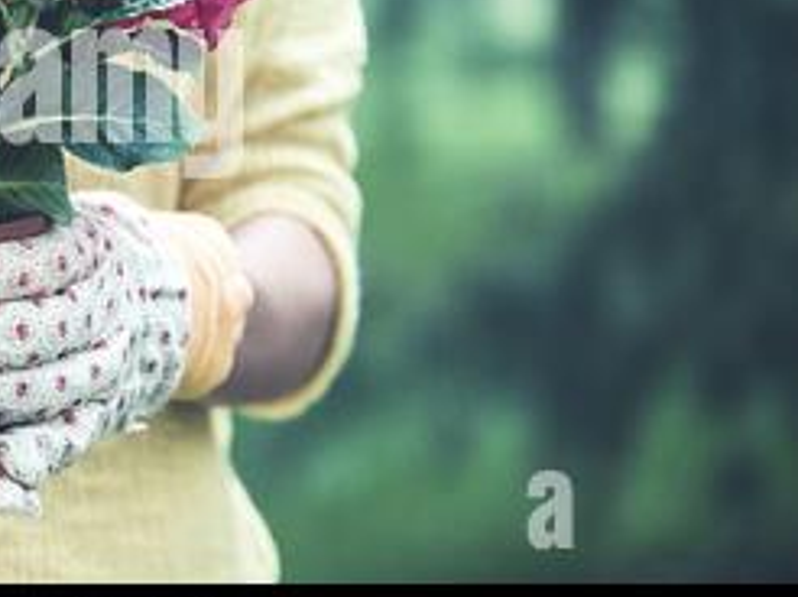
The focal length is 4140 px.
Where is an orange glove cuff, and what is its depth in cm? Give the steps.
Pixel: (209, 300)
Endpoints: (202, 215), (215, 387)
Apparent size = √((215 − 202)² + (387 − 215)²) = 172 px
Physical size ≈ 7.9 cm
Depth = focal length × physical size ÷ apparent size = 4140 × 7.9 ÷ 172 = 190.2 cm
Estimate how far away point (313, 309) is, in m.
2.02
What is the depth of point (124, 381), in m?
1.78
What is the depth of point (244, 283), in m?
1.93
